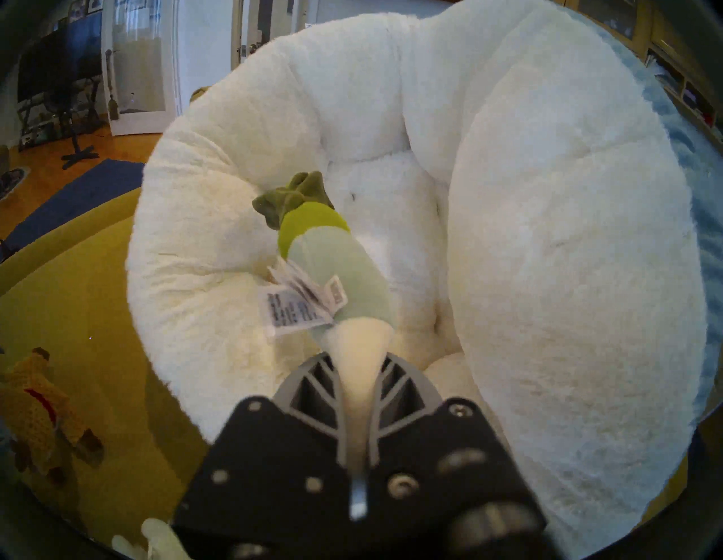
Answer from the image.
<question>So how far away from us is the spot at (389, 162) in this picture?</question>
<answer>The spot at (389, 162) sits about 357 mm away.</answer>
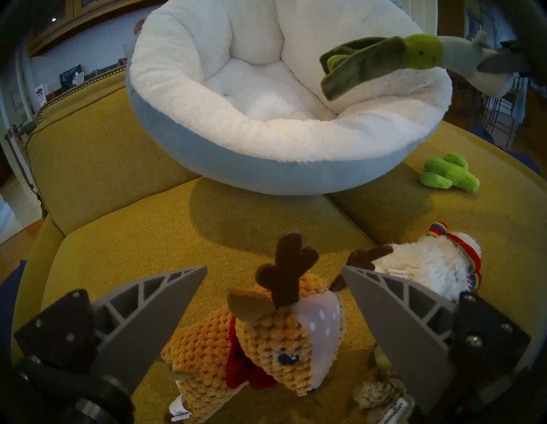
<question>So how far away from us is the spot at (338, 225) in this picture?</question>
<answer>The spot at (338, 225) sits about 318 mm away.</answer>
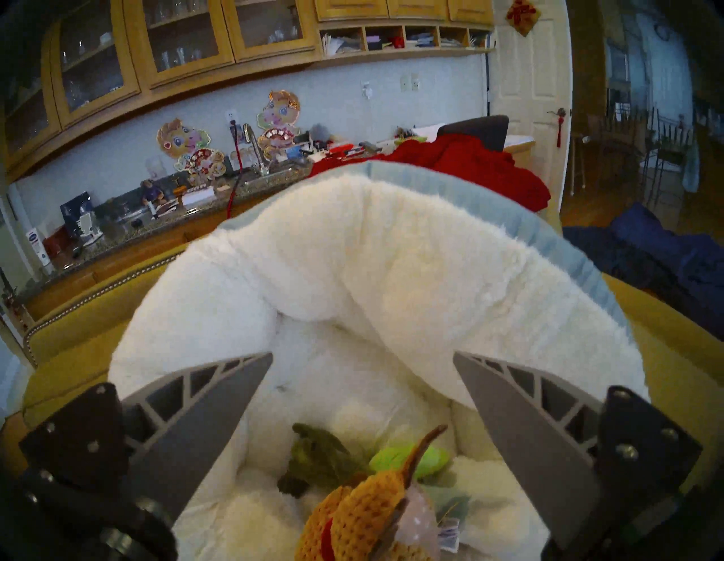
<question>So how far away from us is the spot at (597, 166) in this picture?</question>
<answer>The spot at (597, 166) sits about 2439 mm away.</answer>
